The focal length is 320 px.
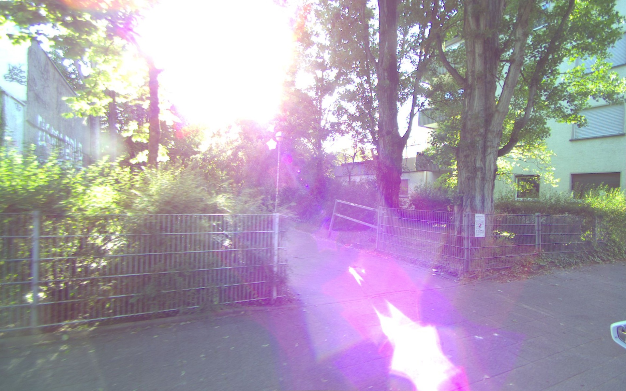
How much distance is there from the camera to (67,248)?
11.9 ft

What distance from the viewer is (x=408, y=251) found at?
750 centimetres

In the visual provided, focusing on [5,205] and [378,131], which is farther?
[378,131]

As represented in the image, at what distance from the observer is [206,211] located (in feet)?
13.6

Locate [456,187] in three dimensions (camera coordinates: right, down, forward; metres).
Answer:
(3.52, -0.26, 7.99)

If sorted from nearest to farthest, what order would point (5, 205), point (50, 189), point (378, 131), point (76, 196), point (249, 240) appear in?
point (5, 205)
point (50, 189)
point (76, 196)
point (249, 240)
point (378, 131)

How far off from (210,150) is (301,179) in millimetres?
16932

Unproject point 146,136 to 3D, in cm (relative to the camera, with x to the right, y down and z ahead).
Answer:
(-409, -143, 776)

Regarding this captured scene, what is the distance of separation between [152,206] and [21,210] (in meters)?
1.08

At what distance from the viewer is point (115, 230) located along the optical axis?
141 inches

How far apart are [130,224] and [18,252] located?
117 centimetres

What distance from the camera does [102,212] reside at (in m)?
3.27

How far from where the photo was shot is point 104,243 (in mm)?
3361

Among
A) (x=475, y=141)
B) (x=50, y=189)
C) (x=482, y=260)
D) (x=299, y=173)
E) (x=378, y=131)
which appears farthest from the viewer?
(x=299, y=173)

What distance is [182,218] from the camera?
12.3 ft

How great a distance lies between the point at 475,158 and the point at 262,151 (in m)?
13.3

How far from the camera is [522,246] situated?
8.35 m

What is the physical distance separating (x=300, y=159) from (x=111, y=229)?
14.1 m

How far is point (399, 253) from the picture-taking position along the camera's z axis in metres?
7.40

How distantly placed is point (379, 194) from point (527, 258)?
4954mm

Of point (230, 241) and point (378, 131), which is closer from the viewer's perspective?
point (230, 241)

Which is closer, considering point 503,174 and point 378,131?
point 378,131

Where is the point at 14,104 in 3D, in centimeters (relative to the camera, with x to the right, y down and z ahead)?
(-1348, -403, 1440)
